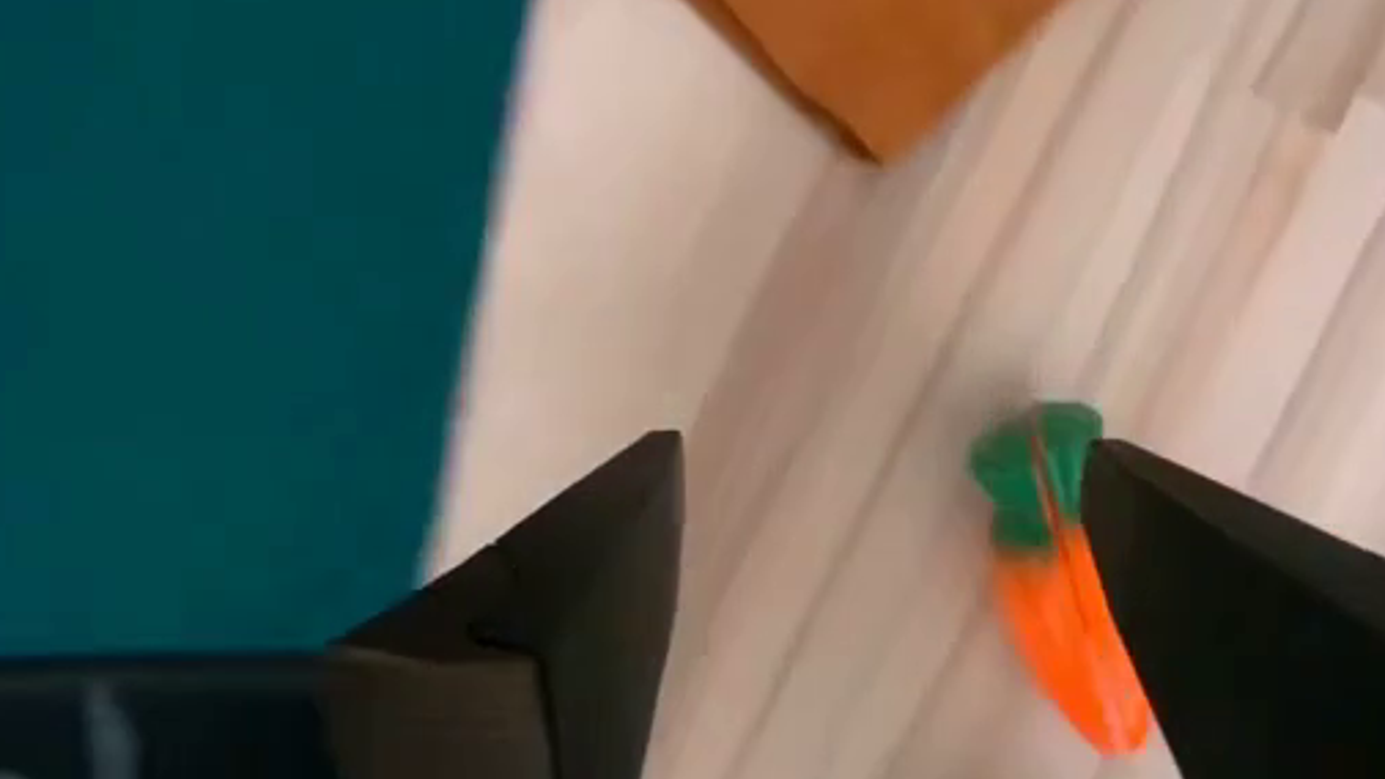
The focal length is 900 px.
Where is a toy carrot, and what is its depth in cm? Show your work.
Position in the image: (1029, 453)
Endpoints: (1030, 411), (1085, 733)
Span in the image = √((1085 - 1030)² + (733 - 411)²) = 327 px
Real span ≈ 8.2 cm
Depth = focal length · real span / span in the image = 900 · 8.2 / 327 = 22.6 cm
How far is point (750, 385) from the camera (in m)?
0.227
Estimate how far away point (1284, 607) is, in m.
0.072
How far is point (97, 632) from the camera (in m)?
0.214
